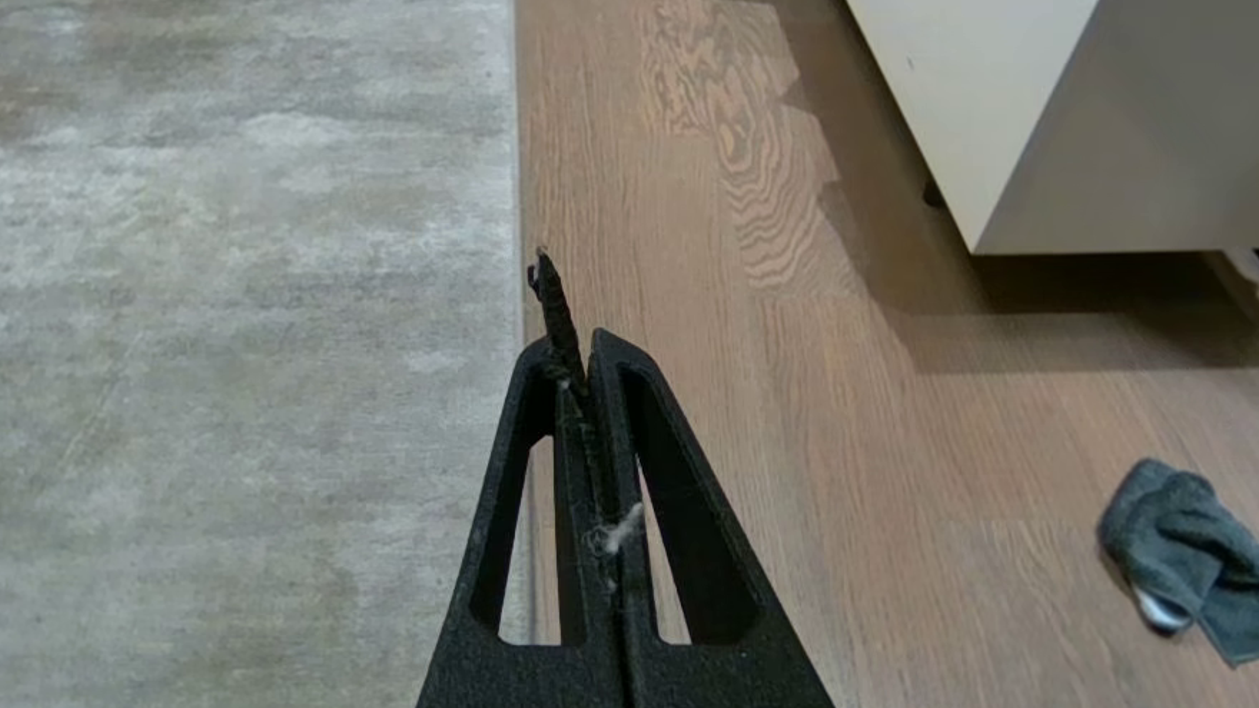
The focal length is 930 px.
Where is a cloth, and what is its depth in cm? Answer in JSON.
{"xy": [1196, 565], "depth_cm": 82.7}
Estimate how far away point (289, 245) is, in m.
1.143
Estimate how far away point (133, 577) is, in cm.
86.5
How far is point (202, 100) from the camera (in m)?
1.341
